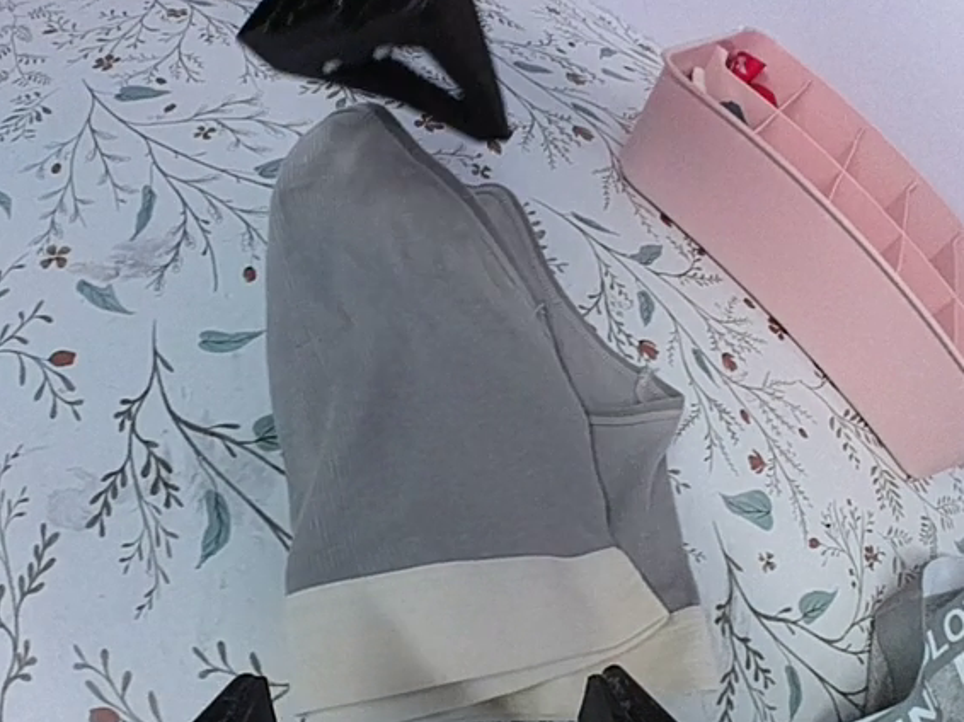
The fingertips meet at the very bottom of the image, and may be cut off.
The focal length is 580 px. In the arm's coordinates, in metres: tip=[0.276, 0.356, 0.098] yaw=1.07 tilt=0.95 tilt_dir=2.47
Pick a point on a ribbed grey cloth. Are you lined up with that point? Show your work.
Ribbed grey cloth: at (489, 550)
Spot straight below the gripper: (371, 694)
Gap right in the image: about 0.040 m
Gap up in the image: about 0.047 m
Image right, in the arm's axes = (cos(yaw), sin(yaw)) = (cos(1.07), sin(1.07)) = (0.480, 0.877)
Image up, in the arm's axes = (-sin(yaw), cos(yaw)) = (-0.877, 0.480)
Move = gap right * image right + gap up * image up = 0.040 * (0.480, 0.877) + 0.047 * (-0.877, 0.480) = (-0.022, 0.058) m
Target = tip + move = (0.276, 0.356) + (-0.022, 0.058) = (0.254, 0.414) m
Length of the move = sqrt((-0.022)^2 + 0.058^2) = 0.062 m
Lined up (within 0.02 m)? 0.062 >= 0.02, so no
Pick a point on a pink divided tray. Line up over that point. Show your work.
Pink divided tray: at (796, 194)
Spot straight below the gripper: (371, 694)
Gap right in the image: about 0.197 m
Gap up in the image: about 0.201 m
Image right, in the arm's axes = (cos(yaw), sin(yaw)) = (cos(1.07), sin(1.07)) = (0.480, 0.877)
Image up, in the arm's axes = (-sin(yaw), cos(yaw)) = (-0.877, 0.480)
Move = gap right * image right + gap up * image up = 0.197 * (0.480, 0.877) + 0.201 * (-0.877, 0.480) = (-0.082, 0.269) m
Target = tip + move = (0.276, 0.356) + (-0.082, 0.269) = (0.194, 0.625) m
Length of the move = sqrt((-0.082)^2 + 0.269^2) = 0.281 m
Lined up before moving (within 0.02 m)? 0.281 >= 0.02, so no
